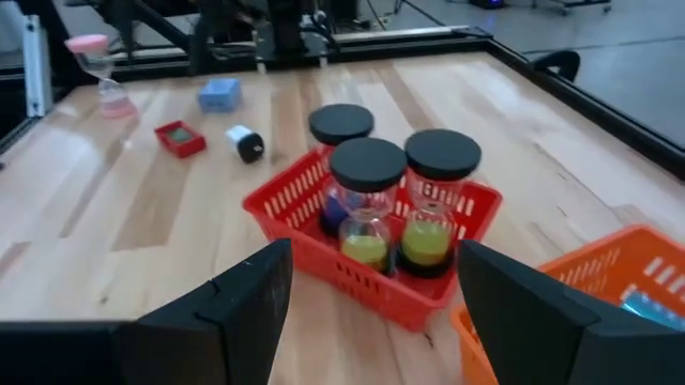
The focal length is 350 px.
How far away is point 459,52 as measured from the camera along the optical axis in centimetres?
65.7

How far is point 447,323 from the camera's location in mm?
232

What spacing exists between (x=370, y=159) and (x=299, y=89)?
0.377 metres

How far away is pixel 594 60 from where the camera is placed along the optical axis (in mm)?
2900

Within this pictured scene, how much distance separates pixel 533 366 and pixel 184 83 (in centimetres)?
62.6

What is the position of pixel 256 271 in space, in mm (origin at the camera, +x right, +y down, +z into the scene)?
(-20, 18, 81)

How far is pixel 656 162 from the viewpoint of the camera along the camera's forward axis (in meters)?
0.364

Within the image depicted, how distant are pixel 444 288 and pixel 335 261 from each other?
0.291ft

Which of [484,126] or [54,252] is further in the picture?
[484,126]

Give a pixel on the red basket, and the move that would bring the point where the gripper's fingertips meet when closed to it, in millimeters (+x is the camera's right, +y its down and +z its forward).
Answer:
(364, 285), offset (3, 38, 104)

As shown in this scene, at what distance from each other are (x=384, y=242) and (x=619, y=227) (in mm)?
213

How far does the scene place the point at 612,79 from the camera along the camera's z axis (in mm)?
2589

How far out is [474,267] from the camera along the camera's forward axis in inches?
3.67

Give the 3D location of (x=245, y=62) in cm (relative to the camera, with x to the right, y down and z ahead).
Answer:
(-16.8, -22.7, 60.2)

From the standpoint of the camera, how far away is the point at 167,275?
269mm

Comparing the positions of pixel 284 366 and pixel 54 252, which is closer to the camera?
pixel 284 366

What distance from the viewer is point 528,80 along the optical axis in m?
0.544

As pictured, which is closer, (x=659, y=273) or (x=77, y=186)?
(x=659, y=273)
